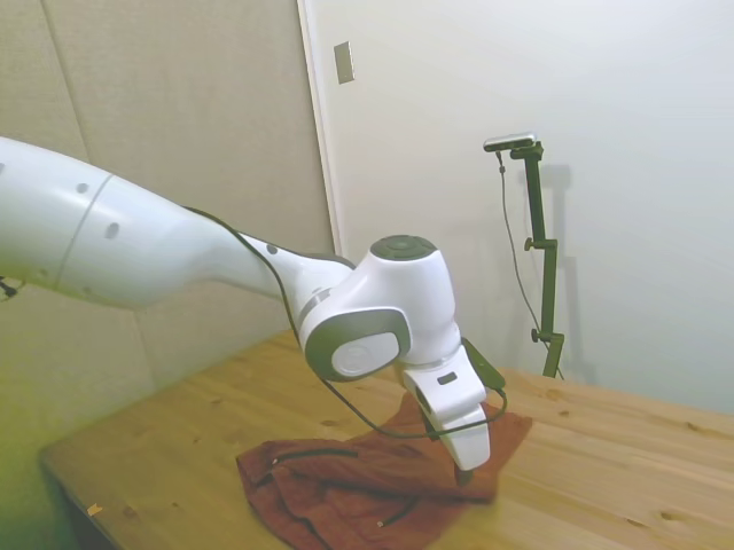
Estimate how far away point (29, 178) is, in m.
0.334
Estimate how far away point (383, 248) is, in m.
0.471
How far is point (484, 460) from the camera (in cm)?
50.1
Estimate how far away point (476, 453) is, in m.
0.493
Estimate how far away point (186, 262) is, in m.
0.397
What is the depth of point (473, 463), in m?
0.497
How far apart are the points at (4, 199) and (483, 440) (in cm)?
48.5
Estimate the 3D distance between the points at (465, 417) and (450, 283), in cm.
14.6
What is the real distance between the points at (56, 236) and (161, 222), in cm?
7.3
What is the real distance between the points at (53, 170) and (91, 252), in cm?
7.0
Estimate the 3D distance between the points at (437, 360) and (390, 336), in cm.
7.8
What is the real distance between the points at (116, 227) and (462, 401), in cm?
36.5
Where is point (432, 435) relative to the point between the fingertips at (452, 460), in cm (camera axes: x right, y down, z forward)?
-2.4, -2.4, 2.8
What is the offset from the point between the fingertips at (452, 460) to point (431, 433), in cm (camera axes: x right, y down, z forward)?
-2.6, -2.9, 2.5
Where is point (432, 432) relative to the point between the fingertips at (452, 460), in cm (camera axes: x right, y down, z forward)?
-2.4, -3.0, 2.5
